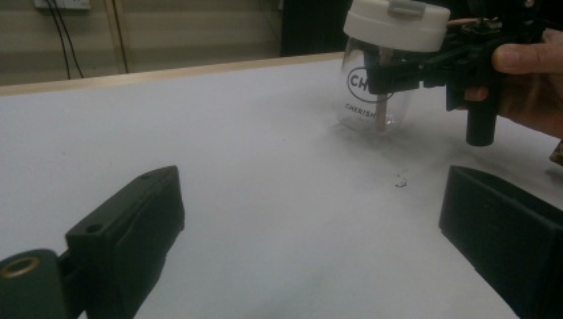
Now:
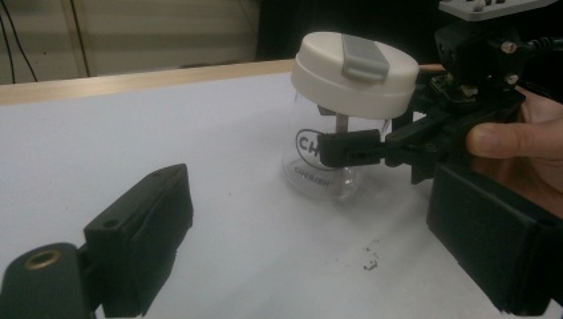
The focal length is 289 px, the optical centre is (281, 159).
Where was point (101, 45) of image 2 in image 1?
[141, 59]
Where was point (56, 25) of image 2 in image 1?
[104, 43]
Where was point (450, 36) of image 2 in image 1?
out of view
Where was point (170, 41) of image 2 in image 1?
[201, 52]
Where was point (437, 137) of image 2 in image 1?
[467, 59]
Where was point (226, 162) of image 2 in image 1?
[284, 114]
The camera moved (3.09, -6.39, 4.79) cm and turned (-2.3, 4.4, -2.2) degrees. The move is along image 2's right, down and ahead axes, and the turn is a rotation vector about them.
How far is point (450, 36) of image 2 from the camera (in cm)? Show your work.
In image 1: out of view, so can't triangulate
Depth ≈ 17.5 cm
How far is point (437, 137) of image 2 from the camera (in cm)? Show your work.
In image 1: (467, 59)
Lens distortion: small
Corrected for the turn = (467, 59) rotated by (2.3, -4.4, 2.2) degrees = (443, 57)
Shift in y = 57 - 137 = -80 px
Pixels from centre = 57 - 159 = -102 px
Depth = (focal length · move down - pixels from centre · move ahead) / shift = (289 · (-6.39) - (-102) · 4.79) / (-80) = (-1846.71 - (-488.58)) / (-80) = -1358.13 / (-80) = 17.0 cm
